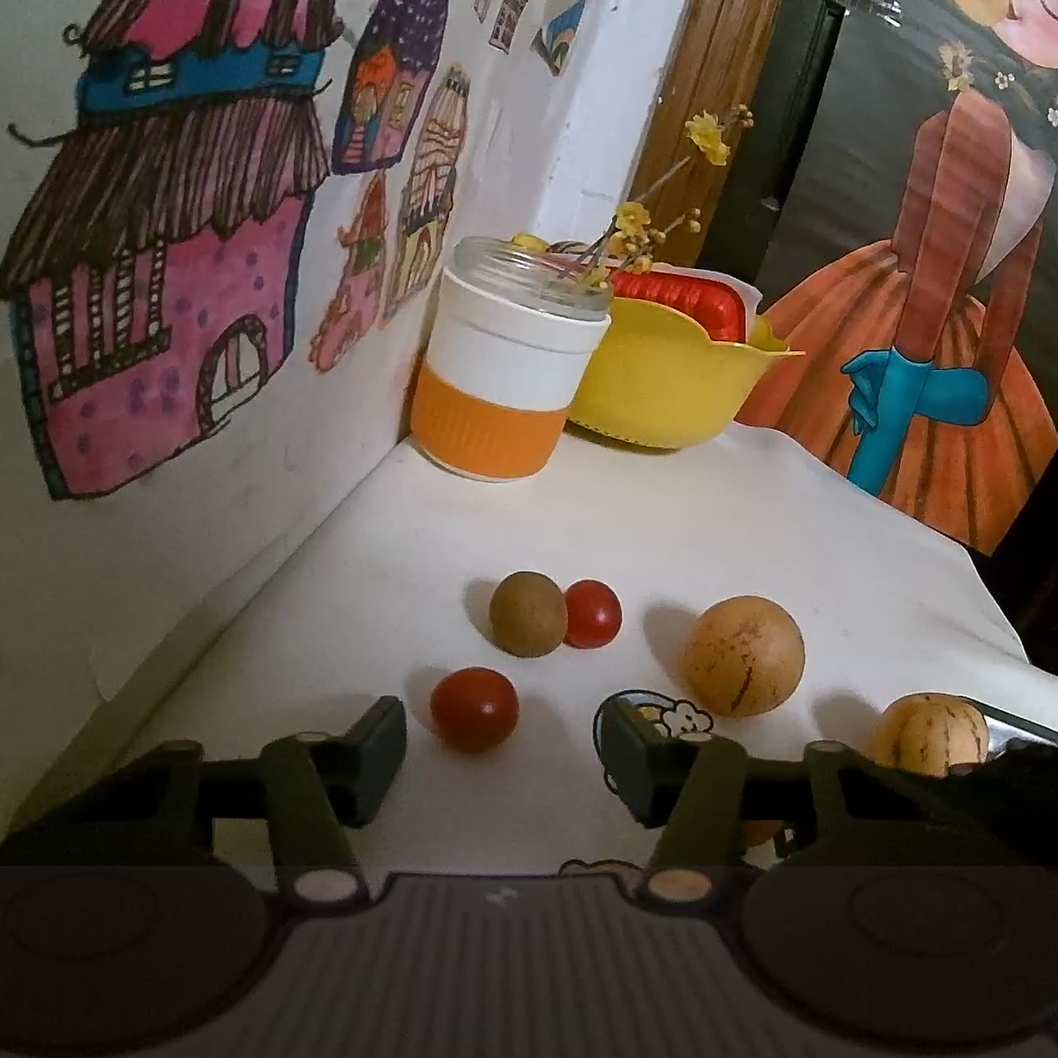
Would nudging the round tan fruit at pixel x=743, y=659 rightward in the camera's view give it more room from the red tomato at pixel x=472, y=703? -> yes
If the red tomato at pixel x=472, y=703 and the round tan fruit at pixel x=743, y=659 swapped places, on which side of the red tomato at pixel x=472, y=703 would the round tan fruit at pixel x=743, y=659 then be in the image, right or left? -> left
